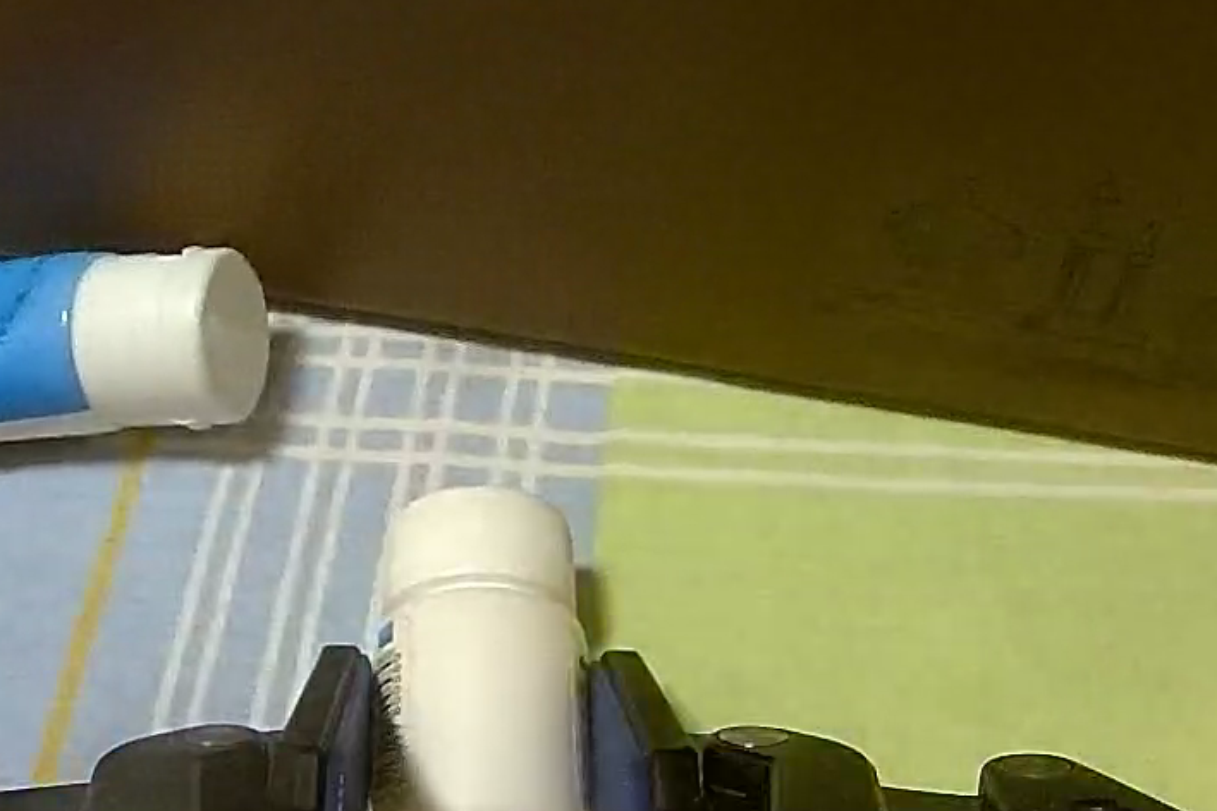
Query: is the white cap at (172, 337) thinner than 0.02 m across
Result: no
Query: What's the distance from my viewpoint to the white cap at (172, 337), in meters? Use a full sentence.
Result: The camera is separated from the white cap at (172, 337) by 0.19 m.
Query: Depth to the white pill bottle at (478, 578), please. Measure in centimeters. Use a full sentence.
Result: In camera coordinates, the white pill bottle at (478, 578) has a depth of 14 cm.
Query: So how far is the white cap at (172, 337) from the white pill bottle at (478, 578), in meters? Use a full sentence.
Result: distance from the white cap at (172, 337) to the white pill bottle at (478, 578) is roughly 0.07 m
